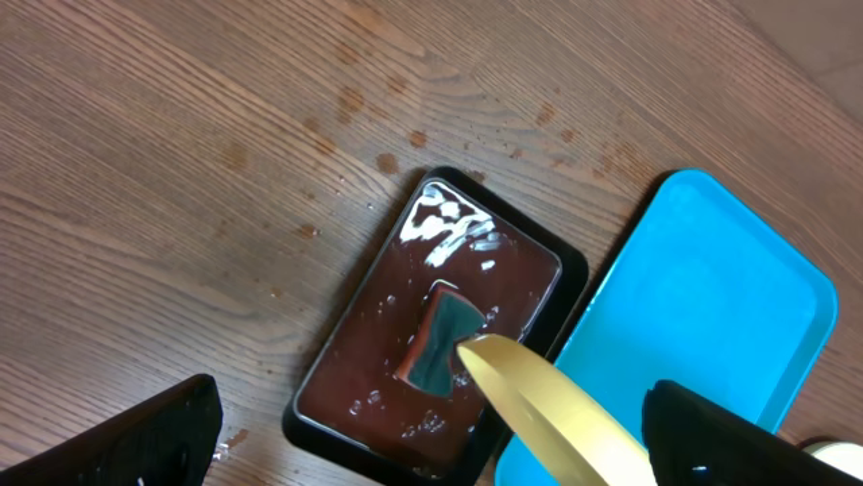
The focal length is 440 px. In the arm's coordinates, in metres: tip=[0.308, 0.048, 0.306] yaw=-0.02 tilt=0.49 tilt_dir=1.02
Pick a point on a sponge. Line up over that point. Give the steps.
Sponge: at (438, 343)
Spot straight below the gripper: (342, 265)
Error right in the picture ≈ 0.086 m
Error up in the picture ≈ -0.071 m
Picture right, in the arm's axes = (cos(yaw), sin(yaw)) = (cos(-0.02), sin(-0.02)) = (1.000, -0.020)
Picture up, in the arm's axes = (-sin(yaw), cos(yaw)) = (0.020, 1.000)
Move = error right * picture right + error up * picture up = 0.086 * (1.000, -0.020) + (-0.071) * (0.020, 1.000) = (0.085, -0.073) m
Target = tip + move = (0.308, 0.048) + (0.085, -0.073) = (0.393, -0.025) m
Length of the move = sqrt(0.085^2 + (-0.073)^2) = 0.112 m
Lined up before the move (within 0.02 m)? 0.112 >= 0.02, so no
